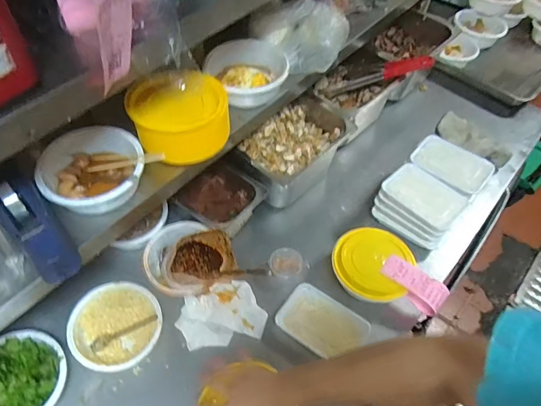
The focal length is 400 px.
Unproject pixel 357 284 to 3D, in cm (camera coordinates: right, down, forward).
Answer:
(17.1, 16.7, 79.8)

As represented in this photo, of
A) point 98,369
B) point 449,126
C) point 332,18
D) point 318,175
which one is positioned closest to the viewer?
point 98,369

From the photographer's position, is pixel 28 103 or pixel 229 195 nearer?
pixel 28 103

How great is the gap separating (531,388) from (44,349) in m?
0.75

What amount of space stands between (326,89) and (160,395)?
0.89m

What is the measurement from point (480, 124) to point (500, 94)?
0.303 feet

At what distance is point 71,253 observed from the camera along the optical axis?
1.908ft

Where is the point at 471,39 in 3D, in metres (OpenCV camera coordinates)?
(0.655, -0.527, 1.420)

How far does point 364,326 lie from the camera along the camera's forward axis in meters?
0.76

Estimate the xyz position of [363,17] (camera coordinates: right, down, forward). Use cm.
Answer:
(22.7, -45.2, 106.2)

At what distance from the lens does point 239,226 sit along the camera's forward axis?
88.5 centimetres

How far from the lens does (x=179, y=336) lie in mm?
761

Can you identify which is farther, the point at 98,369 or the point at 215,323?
the point at 215,323

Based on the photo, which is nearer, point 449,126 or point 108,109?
point 108,109

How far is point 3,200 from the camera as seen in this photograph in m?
0.55

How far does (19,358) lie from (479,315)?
165.0cm

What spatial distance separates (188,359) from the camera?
28.84 inches

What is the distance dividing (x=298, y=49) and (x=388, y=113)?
0.51 metres

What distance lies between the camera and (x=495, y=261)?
1.83 meters

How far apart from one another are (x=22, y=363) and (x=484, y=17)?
1718 millimetres

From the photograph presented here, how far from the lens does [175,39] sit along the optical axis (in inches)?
20.77

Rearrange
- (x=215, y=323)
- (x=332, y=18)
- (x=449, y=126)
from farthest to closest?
(x=449, y=126) → (x=332, y=18) → (x=215, y=323)

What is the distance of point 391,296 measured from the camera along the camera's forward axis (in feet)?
2.60
